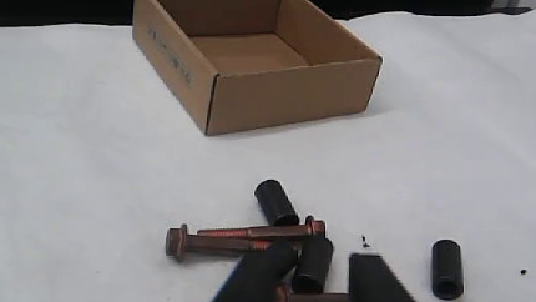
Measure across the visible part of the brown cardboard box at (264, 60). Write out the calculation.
True size ≈ 18.3 cm
Edge pixels: (148, 59), (380, 61)
Size in pixels = √((380 - 148)² + (61 - 59)²) = 232 px
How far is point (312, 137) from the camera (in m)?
0.461
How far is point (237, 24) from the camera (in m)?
0.567
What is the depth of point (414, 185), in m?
0.440
